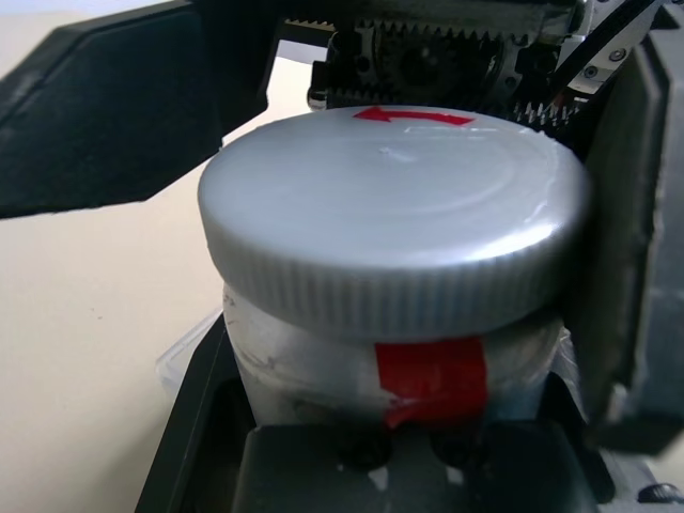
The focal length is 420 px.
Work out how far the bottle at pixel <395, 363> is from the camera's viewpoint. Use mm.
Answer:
61 mm
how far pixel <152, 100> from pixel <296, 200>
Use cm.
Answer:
4.8 cm
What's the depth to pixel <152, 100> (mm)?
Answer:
87 mm
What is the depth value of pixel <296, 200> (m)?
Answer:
0.063 m
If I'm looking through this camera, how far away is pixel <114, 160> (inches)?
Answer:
3.4 in
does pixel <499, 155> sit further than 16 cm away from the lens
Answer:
nope
